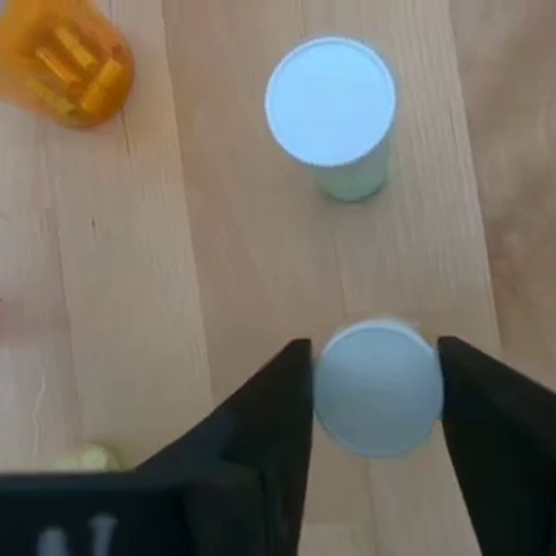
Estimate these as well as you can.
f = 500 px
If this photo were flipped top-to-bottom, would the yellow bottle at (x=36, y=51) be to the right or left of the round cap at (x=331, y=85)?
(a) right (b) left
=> b
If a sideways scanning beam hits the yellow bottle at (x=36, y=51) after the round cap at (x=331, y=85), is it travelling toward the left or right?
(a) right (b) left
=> b
